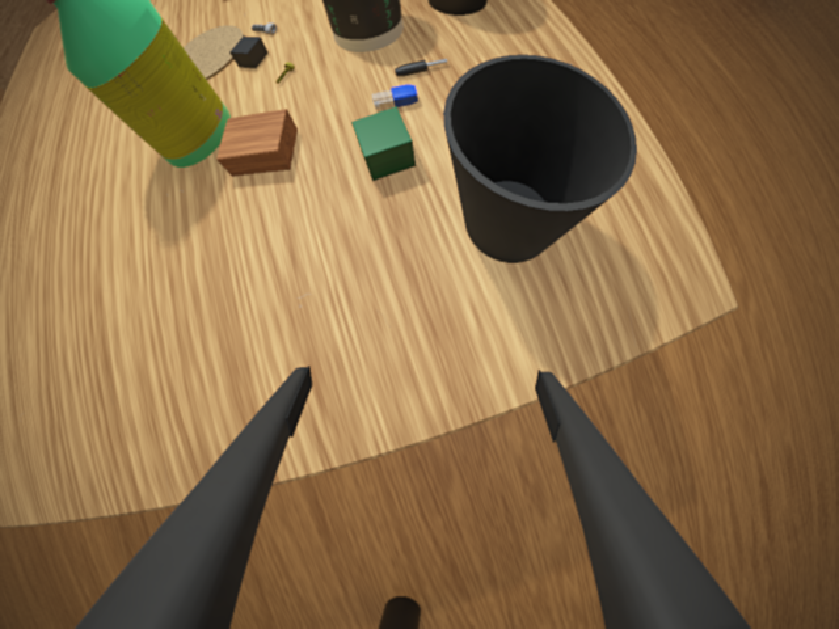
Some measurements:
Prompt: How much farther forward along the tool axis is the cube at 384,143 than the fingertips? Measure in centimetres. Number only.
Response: 13.9

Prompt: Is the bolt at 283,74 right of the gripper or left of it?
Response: left

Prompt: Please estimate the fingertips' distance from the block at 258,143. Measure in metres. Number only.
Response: 0.210

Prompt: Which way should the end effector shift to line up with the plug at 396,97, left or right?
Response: left

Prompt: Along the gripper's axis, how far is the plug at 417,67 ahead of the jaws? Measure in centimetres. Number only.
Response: 21.4

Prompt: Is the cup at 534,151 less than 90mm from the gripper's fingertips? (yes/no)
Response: no

